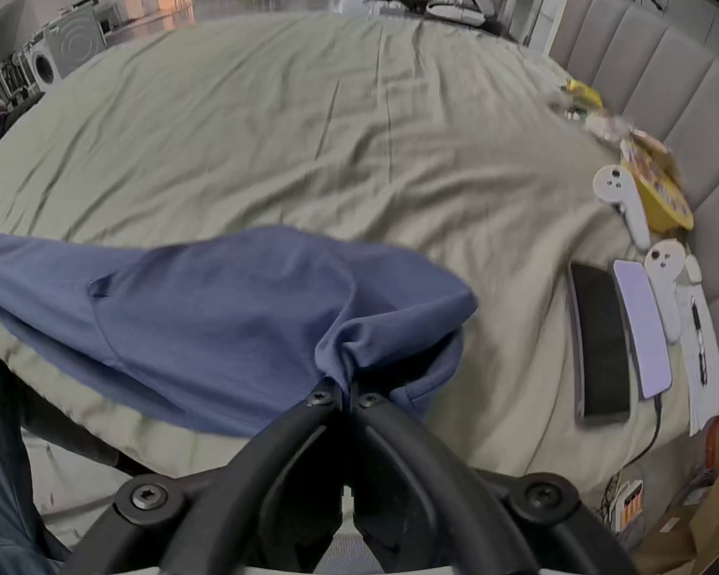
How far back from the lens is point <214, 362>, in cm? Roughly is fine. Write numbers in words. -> Fifteen centimetres.
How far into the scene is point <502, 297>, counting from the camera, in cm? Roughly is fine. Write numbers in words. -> Twenty-two centimetres.
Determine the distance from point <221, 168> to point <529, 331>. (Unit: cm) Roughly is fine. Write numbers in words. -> Thirty-three centimetres.
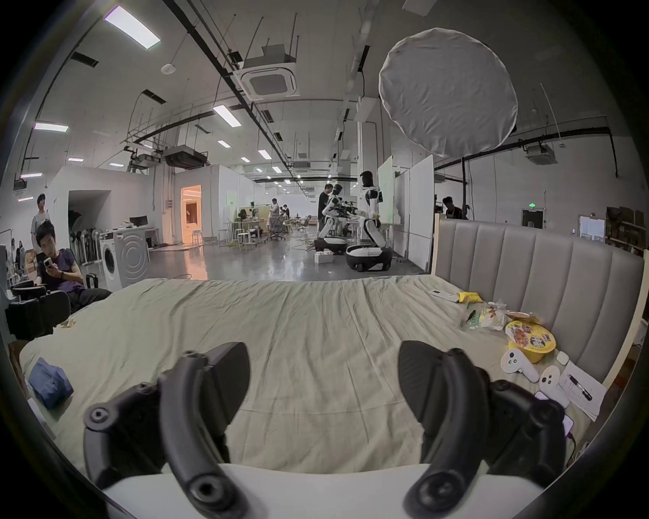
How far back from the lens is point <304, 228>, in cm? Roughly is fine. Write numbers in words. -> Six hundred fifty-four centimetres.
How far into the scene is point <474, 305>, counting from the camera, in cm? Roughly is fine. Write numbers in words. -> Sixty-three centimetres.
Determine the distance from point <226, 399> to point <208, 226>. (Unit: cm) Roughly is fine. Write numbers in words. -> Seven hundred forty-five centimetres.
